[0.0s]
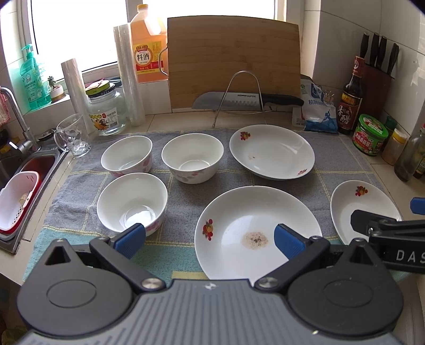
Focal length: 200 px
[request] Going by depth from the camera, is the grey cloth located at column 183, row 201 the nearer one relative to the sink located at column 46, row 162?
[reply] yes
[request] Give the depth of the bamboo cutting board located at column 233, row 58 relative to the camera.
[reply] I'd estimate 43 cm.
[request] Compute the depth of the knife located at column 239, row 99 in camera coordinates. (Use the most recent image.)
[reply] 47 cm or so.
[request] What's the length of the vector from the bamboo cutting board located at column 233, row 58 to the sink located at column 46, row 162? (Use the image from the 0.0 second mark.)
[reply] Best guess: 61 cm.
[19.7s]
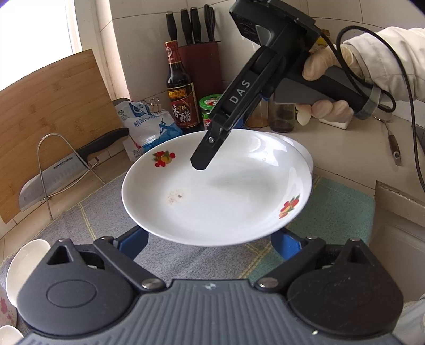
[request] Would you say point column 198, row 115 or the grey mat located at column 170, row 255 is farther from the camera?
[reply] Point column 198, row 115 is the farther one.
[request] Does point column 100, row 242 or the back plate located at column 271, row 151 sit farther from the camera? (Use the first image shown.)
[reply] The back plate located at column 271, row 151 lies farther out.
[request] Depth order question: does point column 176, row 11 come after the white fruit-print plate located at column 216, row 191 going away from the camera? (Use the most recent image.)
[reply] yes
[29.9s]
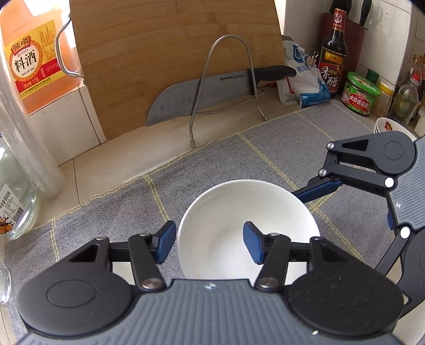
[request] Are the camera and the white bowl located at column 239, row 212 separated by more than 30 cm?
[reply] no
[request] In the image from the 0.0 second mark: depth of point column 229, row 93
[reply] Close to 46 cm.
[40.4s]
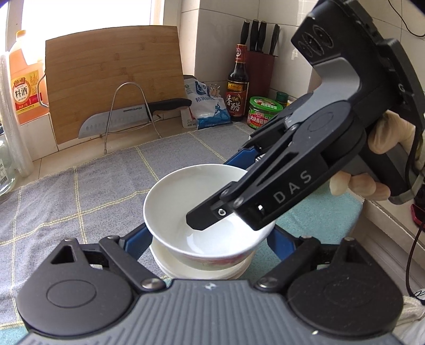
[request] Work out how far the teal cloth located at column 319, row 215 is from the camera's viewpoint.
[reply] I'd say 31 cm.
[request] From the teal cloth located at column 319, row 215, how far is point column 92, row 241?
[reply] My estimate is 37 cm.
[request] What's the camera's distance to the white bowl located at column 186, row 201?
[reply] The camera is 20 cm from the white bowl located at column 186, row 201.
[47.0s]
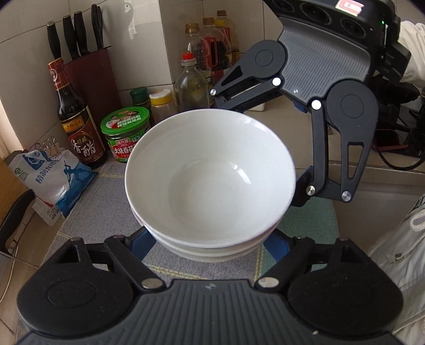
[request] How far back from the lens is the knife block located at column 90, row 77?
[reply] I'd say 31 cm.
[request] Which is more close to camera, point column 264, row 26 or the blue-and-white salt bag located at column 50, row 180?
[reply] The blue-and-white salt bag located at column 50, row 180 is the nearer one.
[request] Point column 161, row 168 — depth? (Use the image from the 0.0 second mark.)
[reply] 40 cm or so.
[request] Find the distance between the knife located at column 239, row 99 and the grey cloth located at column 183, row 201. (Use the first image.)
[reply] Roughly 30 cm.
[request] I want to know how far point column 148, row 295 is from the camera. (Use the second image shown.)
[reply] 5 cm or so.
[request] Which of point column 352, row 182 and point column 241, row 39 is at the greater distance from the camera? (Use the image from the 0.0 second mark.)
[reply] Point column 241, row 39 is farther.
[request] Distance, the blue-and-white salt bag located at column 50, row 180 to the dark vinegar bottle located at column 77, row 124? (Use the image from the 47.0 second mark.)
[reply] About 12 cm, straight-line.
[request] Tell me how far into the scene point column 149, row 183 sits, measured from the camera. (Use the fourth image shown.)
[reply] 34 cm from the camera.
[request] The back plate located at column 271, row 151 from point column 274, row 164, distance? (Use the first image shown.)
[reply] I'd say 4 cm.
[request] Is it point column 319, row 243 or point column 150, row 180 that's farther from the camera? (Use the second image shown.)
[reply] Point column 150, row 180 is deeper.
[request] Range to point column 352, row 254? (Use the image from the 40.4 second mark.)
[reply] I'd estimate 8 cm.
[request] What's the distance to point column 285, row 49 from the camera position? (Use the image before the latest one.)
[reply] Roughly 52 cm from the viewpoint.
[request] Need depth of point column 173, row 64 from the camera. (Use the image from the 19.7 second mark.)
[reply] Estimated at 41 cm.
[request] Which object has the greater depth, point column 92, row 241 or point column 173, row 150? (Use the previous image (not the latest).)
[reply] The farther one is point column 173, row 150.
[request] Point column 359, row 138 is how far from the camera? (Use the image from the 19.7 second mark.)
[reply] About 39 cm from the camera.
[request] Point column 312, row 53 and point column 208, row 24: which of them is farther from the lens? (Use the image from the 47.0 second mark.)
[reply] Looks like point column 208, row 24.
